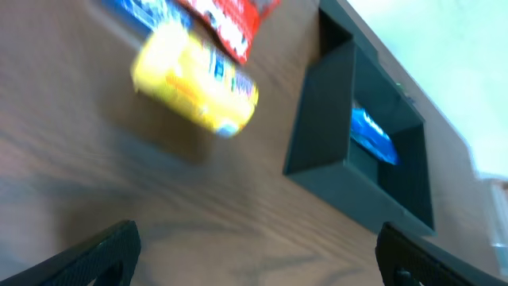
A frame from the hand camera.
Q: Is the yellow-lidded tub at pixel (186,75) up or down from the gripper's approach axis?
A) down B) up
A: B) up
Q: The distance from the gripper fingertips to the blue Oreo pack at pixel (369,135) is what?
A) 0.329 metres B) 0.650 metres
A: A) 0.329 metres
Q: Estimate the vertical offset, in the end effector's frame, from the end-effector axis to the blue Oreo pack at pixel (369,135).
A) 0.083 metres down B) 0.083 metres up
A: A) 0.083 metres down
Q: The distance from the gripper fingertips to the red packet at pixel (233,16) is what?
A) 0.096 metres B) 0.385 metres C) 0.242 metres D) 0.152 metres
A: C) 0.242 metres
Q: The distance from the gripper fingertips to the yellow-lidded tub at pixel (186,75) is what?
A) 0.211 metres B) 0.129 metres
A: B) 0.129 metres
